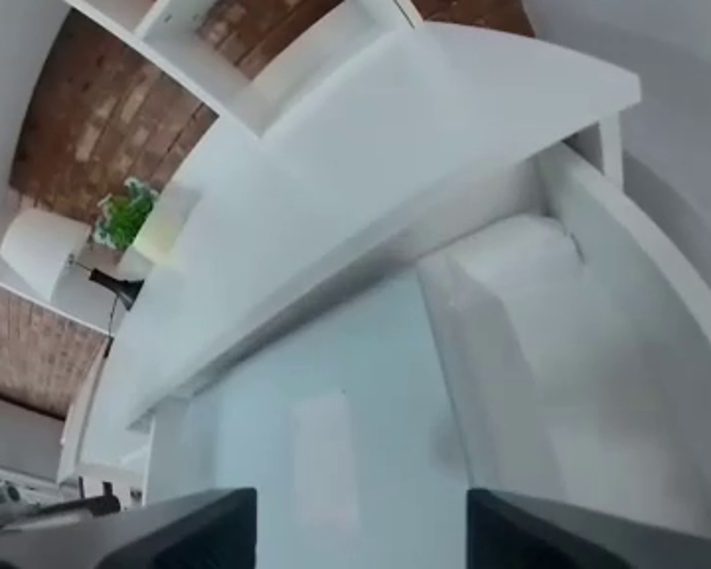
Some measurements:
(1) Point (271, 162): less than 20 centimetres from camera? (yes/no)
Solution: No.
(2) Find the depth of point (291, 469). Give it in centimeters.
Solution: 19.0 centimetres from the camera.
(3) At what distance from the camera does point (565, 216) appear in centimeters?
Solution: It's 18.1 centimetres away.
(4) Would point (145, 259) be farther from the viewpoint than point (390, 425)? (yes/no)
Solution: Yes.
